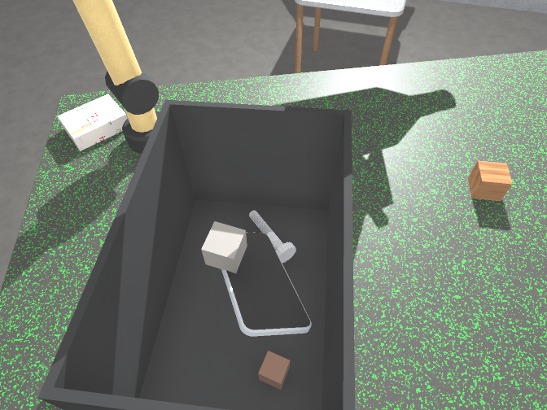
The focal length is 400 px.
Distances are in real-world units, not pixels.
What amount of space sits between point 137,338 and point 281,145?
255mm

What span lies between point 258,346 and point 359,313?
0.399 ft

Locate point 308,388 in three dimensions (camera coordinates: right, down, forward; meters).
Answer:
(0.035, 0.188, 0.409)

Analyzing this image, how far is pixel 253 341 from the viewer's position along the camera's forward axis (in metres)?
0.439

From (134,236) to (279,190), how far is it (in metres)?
0.215

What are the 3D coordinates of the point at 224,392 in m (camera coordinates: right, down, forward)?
(-0.051, 0.192, 0.407)

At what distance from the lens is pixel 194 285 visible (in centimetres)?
48.0

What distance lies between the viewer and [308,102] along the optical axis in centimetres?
69.0

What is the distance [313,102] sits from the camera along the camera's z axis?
690mm

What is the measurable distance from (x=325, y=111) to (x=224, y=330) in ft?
0.865

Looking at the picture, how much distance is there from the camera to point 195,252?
50.8 cm

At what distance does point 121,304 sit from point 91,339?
0.050 metres

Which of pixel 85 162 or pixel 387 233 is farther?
pixel 85 162

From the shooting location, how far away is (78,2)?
0.439m

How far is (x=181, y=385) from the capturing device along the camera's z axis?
0.412m

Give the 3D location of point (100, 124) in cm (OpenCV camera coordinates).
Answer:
(-27.2, -12.7, 62.2)

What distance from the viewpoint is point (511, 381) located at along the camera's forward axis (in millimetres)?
414

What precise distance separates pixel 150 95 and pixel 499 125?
54.4 centimetres

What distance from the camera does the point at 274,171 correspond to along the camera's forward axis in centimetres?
49.4
